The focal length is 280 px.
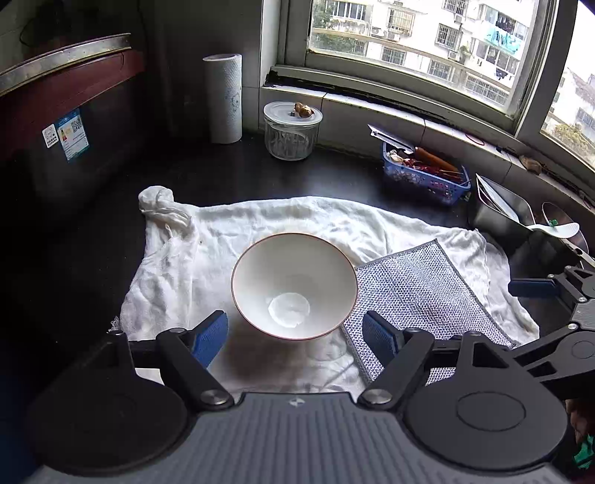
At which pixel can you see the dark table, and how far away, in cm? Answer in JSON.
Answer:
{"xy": [208, 175], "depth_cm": 42.2}

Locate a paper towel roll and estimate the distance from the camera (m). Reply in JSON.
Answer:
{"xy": [223, 99], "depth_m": 0.422}

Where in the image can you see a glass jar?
[292, 130]

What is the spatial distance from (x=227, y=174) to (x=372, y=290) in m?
0.284

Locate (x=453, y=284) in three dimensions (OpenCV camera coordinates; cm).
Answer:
(20.3, 4.5, 31.6)

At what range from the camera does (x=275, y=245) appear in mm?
266

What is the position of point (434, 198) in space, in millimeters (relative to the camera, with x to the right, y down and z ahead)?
(233, -84, 420)

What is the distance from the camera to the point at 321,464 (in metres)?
0.039

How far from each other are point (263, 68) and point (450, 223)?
0.430m

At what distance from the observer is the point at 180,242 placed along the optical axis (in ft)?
1.047

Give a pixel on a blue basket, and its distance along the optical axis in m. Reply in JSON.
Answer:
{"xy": [423, 175], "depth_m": 0.389}

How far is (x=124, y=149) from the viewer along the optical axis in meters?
0.377

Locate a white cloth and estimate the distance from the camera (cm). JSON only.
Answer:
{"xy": [179, 261], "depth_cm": 29.6}

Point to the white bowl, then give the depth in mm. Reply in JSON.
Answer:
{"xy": [294, 287], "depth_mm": 276}

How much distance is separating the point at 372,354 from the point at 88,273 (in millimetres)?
345

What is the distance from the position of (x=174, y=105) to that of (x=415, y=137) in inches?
18.29

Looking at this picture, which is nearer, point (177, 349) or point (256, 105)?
point (177, 349)

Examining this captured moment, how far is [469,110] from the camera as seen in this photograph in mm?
429

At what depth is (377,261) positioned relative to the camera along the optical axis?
0.327m

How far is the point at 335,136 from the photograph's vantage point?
19.20 inches

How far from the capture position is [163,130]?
49.8cm

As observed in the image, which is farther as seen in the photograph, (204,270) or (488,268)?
(488,268)

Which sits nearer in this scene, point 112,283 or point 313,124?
point 112,283
